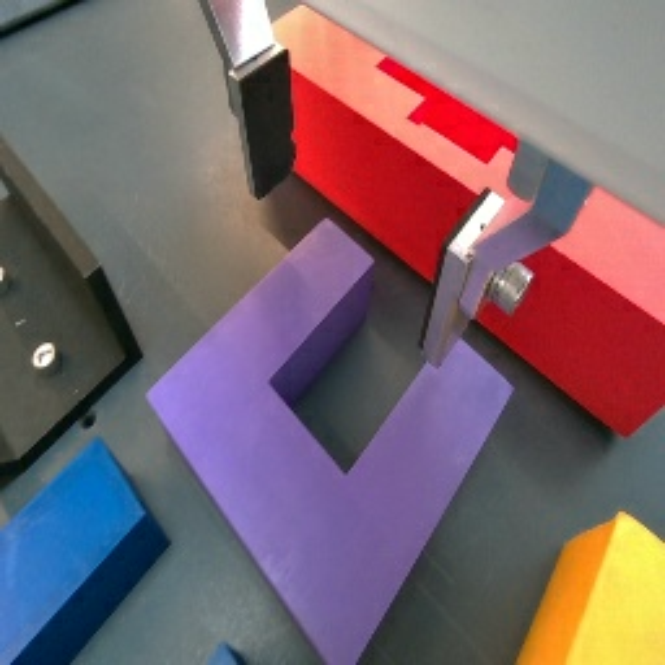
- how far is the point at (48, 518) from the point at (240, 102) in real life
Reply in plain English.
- Just about 127 millimeters.
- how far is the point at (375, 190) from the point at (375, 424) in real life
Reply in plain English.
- Just about 89 millimeters.
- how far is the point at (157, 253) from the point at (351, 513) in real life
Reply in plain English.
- Just about 154 millimeters.
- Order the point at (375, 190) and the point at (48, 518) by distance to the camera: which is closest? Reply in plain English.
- The point at (48, 518) is nearer the lens.
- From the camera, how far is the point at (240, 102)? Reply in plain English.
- Depth: 154 millimeters.
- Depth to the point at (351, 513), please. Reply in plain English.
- It's roughly 133 millimeters from the lens.
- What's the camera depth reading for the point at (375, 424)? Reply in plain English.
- Approximately 180 millimeters.
